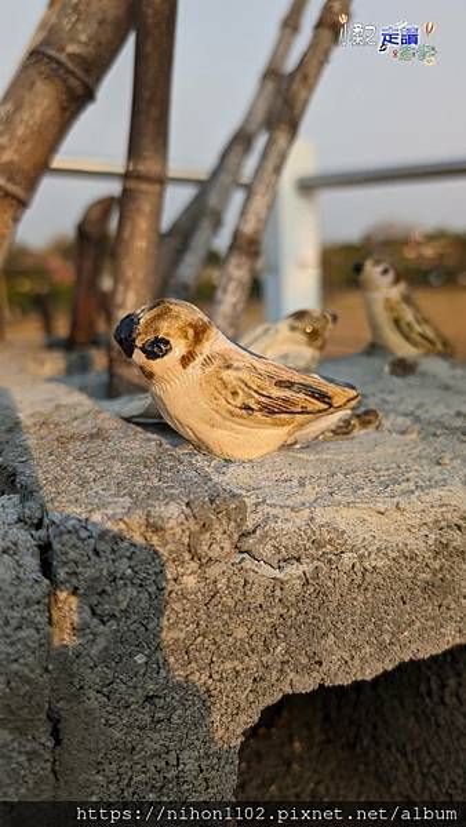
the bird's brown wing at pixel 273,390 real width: 2.8 centimetres.
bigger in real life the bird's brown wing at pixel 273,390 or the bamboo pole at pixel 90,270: The bamboo pole.
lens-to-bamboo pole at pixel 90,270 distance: 87.3 centimetres.
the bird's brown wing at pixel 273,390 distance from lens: 50.9 centimetres.
